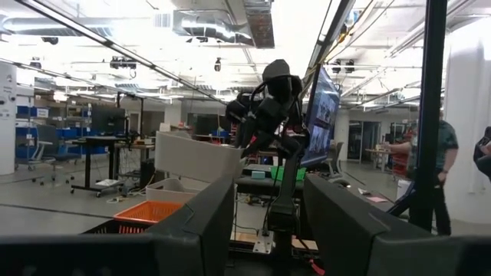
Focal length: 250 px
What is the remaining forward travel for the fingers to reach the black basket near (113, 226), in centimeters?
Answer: 25.3cm
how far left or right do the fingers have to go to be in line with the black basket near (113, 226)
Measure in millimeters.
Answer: 244mm left
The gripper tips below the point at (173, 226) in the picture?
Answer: no
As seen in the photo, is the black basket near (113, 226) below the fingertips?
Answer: yes
